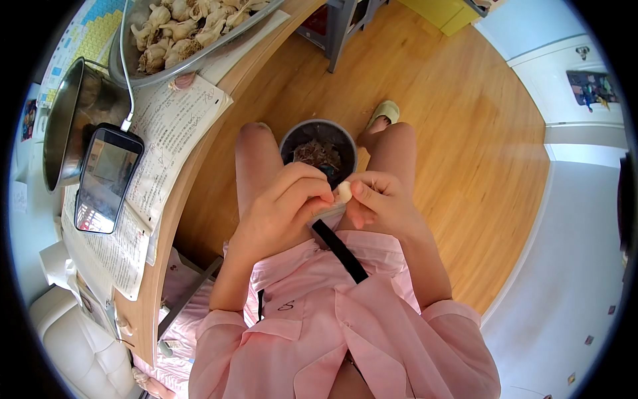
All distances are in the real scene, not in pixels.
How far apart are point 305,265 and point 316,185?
0.952ft

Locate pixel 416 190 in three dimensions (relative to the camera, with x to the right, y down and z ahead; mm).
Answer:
(508, -70, 1020)

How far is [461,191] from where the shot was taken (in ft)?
3.318

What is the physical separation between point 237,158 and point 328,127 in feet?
1.192

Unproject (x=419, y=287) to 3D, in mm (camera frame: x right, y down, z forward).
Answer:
(179, 155, 323)

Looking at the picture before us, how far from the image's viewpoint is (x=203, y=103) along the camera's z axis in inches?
7.43

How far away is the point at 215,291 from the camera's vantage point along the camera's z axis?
29.4 cm

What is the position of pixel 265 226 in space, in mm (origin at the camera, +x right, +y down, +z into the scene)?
(-52, 21, 183)

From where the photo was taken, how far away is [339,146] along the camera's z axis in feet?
2.603

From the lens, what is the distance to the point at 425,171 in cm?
100.1

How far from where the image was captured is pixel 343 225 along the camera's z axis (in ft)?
1.666

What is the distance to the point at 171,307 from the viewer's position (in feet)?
1.596

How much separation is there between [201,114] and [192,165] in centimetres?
6.3

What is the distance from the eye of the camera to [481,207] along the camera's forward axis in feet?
3.406

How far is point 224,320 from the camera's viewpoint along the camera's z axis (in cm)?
27.3
